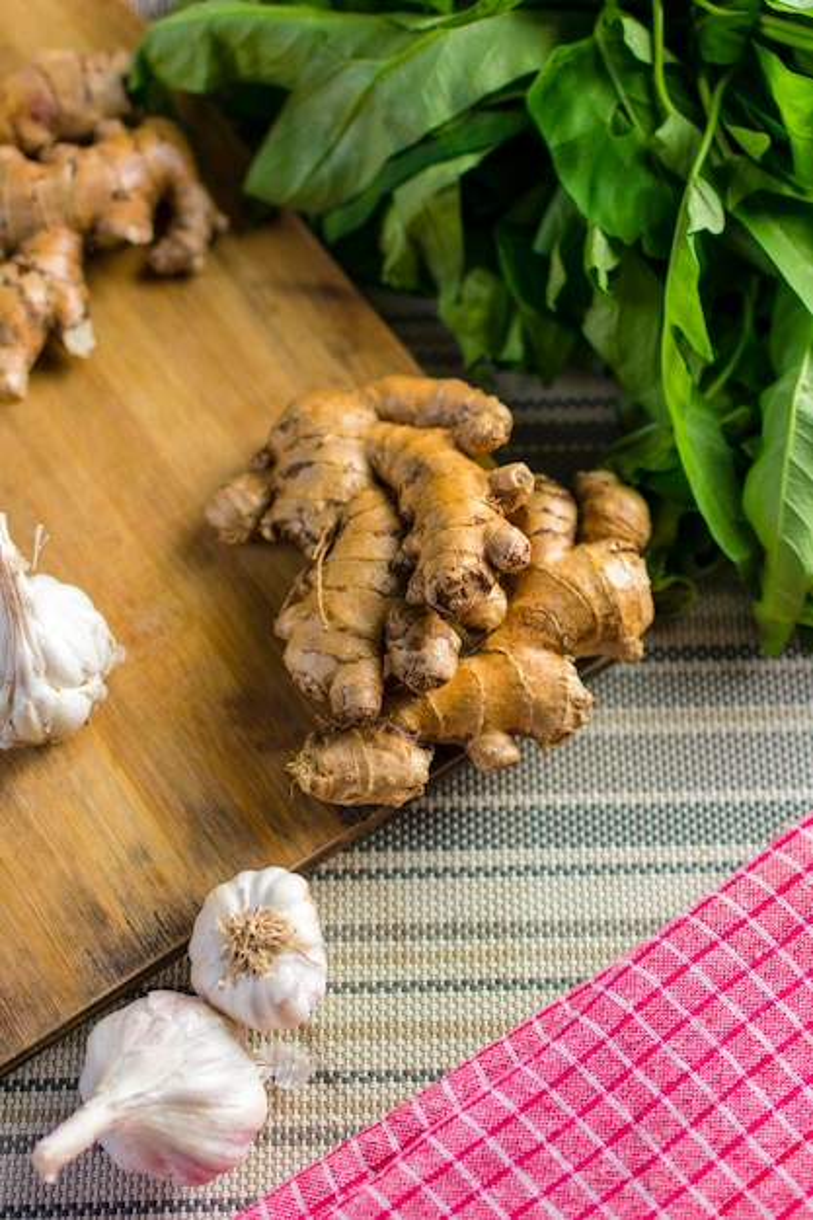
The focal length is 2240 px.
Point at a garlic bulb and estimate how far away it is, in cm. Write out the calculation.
Position in the image: (162, 1094)
Edge pixels: (34, 1152), (250, 1055)
Apparent span = √((250 - 34)² + (1152 - 1055)²) = 237 px
True span ≈ 6.8 cm
Depth = focal length × true span / apparent span = 2240 × 6.8 / 237 = 64.3 cm
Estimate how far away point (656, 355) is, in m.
0.718
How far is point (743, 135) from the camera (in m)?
0.694
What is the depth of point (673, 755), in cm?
73.7
